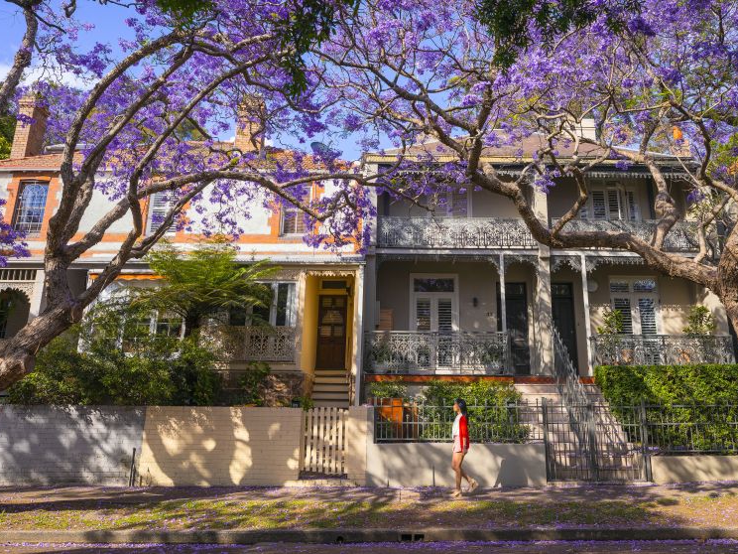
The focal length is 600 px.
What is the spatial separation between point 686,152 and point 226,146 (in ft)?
44.1

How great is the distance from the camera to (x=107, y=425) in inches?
505

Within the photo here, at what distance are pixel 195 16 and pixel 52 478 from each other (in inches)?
377

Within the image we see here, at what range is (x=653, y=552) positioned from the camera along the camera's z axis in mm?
6883

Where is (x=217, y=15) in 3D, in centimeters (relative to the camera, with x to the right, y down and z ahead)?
(-242, -421, 983)

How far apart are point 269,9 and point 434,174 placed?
192 inches

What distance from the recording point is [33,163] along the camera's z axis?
1949 cm

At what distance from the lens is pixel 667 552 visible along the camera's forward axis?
6.84 meters

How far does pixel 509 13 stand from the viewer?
7749 millimetres

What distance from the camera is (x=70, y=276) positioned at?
18.6 metres

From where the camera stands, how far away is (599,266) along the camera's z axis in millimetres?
18574

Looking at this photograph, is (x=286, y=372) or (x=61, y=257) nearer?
(x=61, y=257)

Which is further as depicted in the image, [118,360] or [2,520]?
[118,360]

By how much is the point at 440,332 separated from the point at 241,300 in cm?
552

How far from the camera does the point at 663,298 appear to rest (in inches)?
718

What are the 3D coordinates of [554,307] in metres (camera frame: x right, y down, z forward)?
(5.91, 0.96, 18.75)

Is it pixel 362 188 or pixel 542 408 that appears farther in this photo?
pixel 362 188

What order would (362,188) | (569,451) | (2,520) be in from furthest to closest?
1. (362,188)
2. (569,451)
3. (2,520)

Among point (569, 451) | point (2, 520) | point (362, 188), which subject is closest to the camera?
point (2, 520)

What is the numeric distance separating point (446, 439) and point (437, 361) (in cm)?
552

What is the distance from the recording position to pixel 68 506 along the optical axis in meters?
9.90

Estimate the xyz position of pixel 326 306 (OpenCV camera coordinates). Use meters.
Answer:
(-1.31, 0.92, 19.13)

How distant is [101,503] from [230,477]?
2.62 meters
